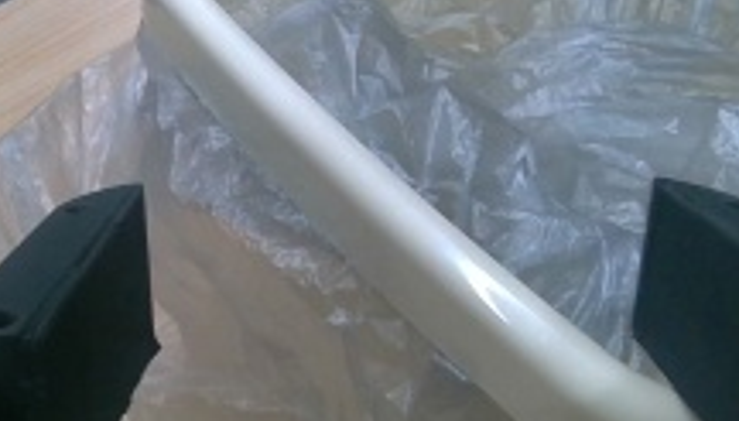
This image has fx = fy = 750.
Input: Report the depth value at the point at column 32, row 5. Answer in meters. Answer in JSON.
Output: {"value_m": 0.405}
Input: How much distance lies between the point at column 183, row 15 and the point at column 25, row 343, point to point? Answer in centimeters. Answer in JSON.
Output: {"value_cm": 9.7}
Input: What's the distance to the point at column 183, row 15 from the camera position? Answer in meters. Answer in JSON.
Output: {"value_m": 0.147}
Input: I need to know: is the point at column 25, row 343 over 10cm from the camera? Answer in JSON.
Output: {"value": false}
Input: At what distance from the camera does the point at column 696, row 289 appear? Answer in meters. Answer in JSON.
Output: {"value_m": 0.090}
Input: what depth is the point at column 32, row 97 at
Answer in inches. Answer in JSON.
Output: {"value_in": 14.0}
